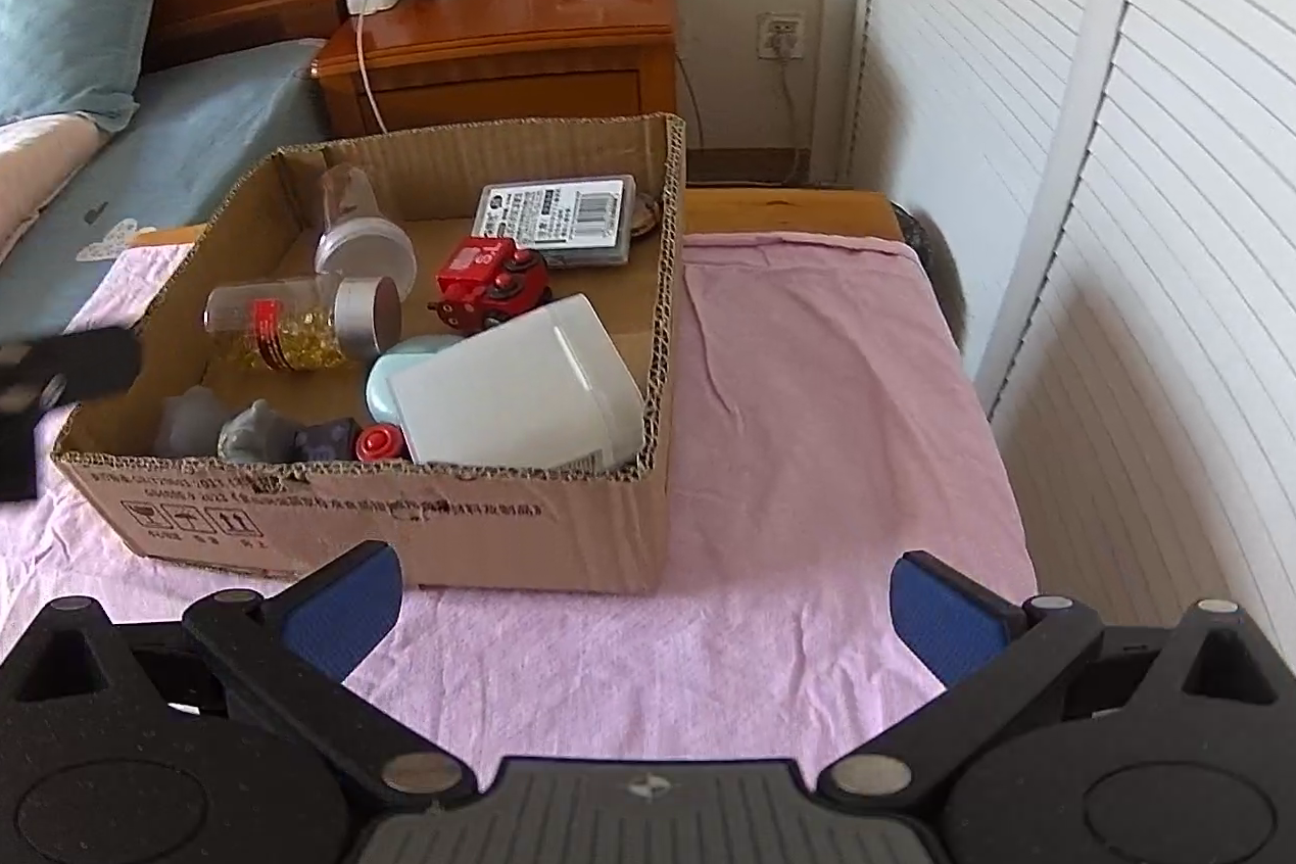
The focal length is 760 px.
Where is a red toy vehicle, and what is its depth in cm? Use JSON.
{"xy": [489, 282], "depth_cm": 35.1}
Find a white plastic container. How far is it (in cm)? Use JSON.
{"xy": [534, 392], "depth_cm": 26.4}
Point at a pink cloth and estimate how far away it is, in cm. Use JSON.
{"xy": [829, 430], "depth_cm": 33.1}
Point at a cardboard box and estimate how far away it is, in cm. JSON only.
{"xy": [461, 526], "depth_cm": 24.4}
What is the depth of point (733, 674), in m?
0.26
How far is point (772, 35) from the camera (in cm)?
123.6
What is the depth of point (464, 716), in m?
0.25
